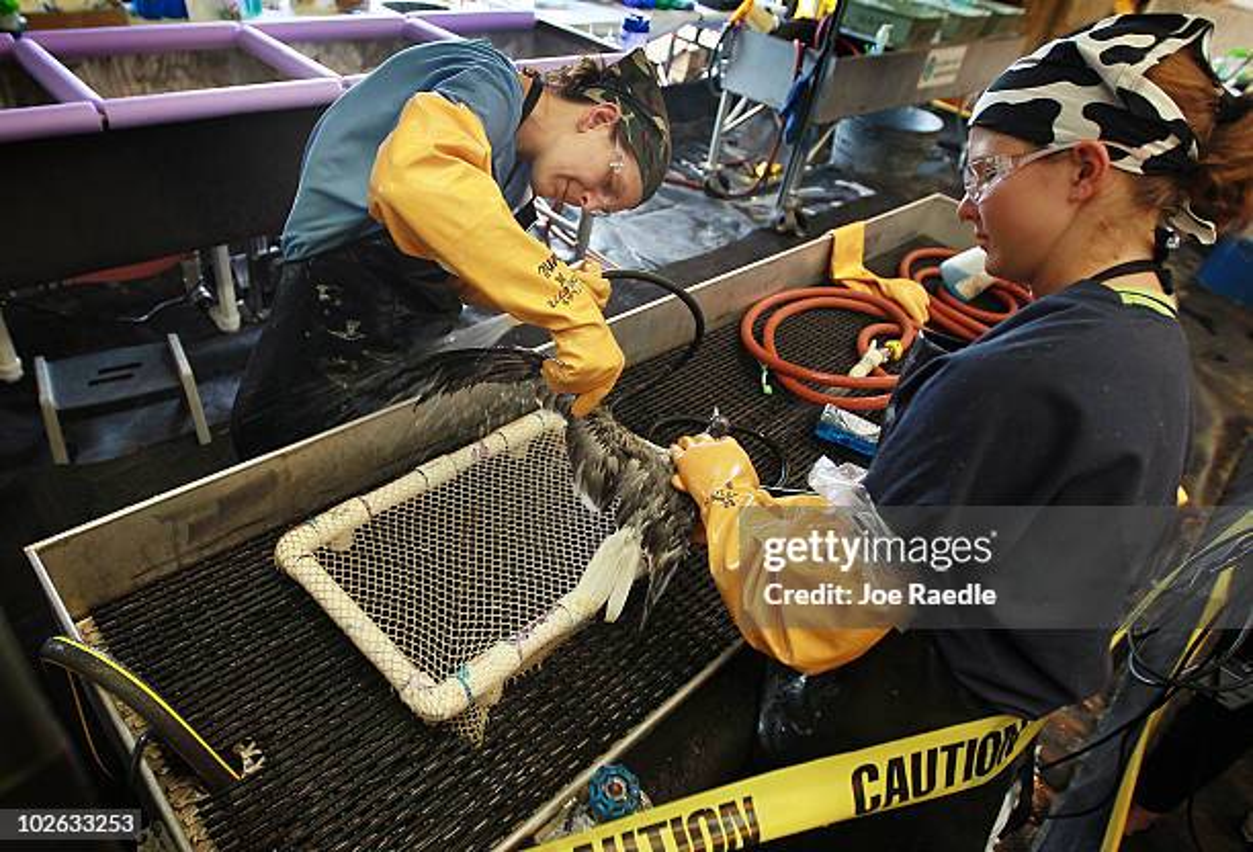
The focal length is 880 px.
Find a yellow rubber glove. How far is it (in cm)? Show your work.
Position in the image: (488, 240)
Opposite edges: (394, 130), (611, 388)
Size in pixels = sqrt((611 - 394)^2 + (388 - 130)^2) = 337 px
True size: about 50.7 cm
Distance from the camera = focal length * true size / size in pixels = 880 * 50.7 / 337 = 132.4 cm
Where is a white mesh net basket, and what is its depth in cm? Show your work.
Position in the image: (467, 570)
Opposite edges: (332, 615), (611, 513)
Size in pixels = sqrt((611 - 332)^2 + (615 - 513)^2) = 297 px
True size: about 45.4 cm
Distance from the camera = focal length * true size / size in pixels = 880 * 45.4 / 297 = 134.5 cm
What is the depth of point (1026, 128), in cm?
107.7
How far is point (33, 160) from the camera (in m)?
1.910
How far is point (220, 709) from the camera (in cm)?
117.6
